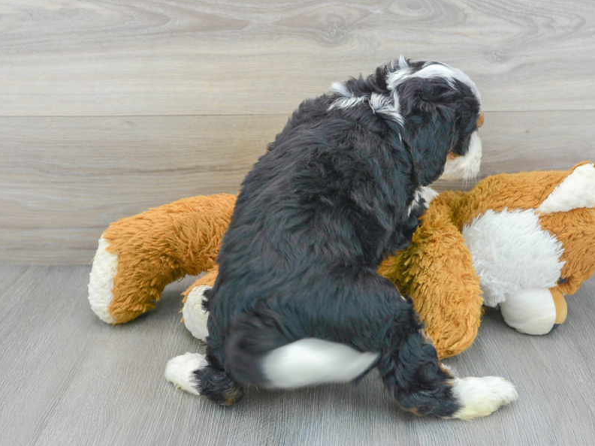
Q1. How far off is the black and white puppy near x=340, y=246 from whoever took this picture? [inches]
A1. Around 23.2 inches

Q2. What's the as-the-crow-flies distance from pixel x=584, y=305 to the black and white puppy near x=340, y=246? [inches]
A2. Around 14.9 inches

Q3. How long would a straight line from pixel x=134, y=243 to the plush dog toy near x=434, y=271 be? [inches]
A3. Around 12.7 inches

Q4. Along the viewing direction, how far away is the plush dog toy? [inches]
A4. Around 27.1 inches

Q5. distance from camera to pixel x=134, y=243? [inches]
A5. Around 29.3 inches

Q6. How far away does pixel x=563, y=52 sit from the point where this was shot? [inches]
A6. Around 32.8 inches

